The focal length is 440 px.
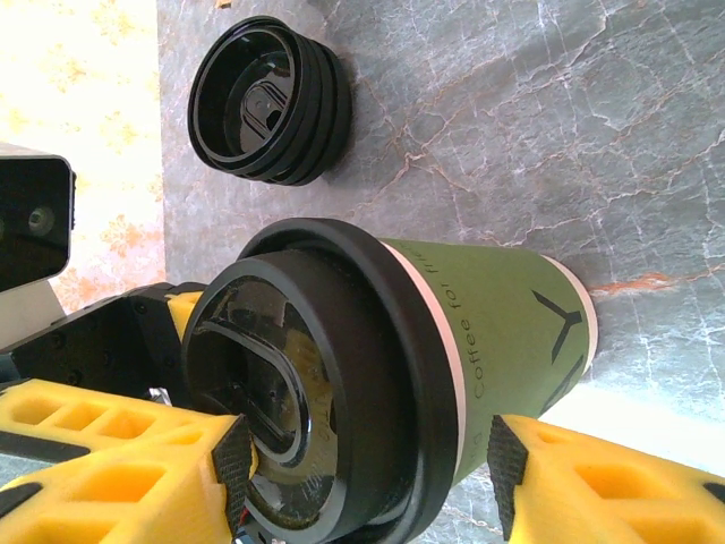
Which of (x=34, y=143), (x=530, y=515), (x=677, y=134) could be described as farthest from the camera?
(x=34, y=143)

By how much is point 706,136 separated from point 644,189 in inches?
0.90

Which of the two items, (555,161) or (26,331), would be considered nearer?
(26,331)

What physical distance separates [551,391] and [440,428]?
5.9cm

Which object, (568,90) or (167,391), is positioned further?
(167,391)

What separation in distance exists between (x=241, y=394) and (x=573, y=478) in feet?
0.310

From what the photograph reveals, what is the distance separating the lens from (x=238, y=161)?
0.815 feet

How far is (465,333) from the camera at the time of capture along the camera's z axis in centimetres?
10.1

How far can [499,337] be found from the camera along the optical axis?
0.109 metres

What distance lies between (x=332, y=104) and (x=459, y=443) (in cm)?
20.5

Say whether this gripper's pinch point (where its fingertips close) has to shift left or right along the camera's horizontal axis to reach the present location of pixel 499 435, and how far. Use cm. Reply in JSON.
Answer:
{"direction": "right", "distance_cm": 2.6}

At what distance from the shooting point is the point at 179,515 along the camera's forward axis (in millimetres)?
63

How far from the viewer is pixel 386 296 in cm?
9.2

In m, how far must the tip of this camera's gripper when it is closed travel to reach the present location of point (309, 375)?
0.018

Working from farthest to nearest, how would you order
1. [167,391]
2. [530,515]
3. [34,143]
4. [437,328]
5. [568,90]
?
[34,143], [167,391], [568,90], [437,328], [530,515]

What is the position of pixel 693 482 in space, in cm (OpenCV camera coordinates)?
(4.7, 3.1, 6.3)

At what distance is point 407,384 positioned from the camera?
0.297 feet

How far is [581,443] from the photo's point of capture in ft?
0.247

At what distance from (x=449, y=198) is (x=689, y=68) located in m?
0.104

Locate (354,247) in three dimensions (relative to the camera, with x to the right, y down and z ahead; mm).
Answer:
(-3, -5, 99)

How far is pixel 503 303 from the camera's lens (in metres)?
0.117

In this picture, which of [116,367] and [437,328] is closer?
[437,328]

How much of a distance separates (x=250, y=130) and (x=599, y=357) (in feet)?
0.733

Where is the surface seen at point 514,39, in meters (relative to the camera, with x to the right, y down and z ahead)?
(0.062, -0.097, 0.186)

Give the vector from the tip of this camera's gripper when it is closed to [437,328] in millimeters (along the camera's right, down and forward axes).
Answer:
(15, -22, 1)

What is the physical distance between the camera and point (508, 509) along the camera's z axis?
83 millimetres

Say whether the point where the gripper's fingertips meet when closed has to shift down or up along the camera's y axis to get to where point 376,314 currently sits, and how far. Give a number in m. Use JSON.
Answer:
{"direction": "up", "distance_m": 0.025}
